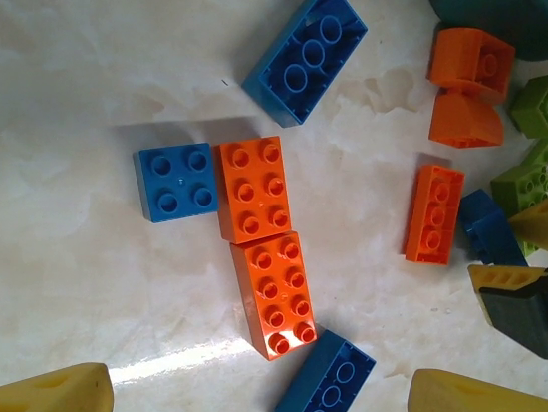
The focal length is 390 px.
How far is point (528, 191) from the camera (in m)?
0.283
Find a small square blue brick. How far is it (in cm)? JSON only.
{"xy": [177, 182], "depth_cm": 17.2}
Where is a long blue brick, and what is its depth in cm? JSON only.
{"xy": [307, 58], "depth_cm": 19.6}
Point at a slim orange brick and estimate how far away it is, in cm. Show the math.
Location: (434, 212)
Opposite edges: (424, 262), (442, 167)
Size in pixels = sqrt((442 - 424)^2 + (262 - 167)^2) = 97 px
Real size: about 6.3 cm
Depth = focal length * real size / size in pixels = 390 * 6.3 / 97 = 25.3 cm
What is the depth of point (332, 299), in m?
0.244
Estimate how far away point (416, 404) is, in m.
0.090
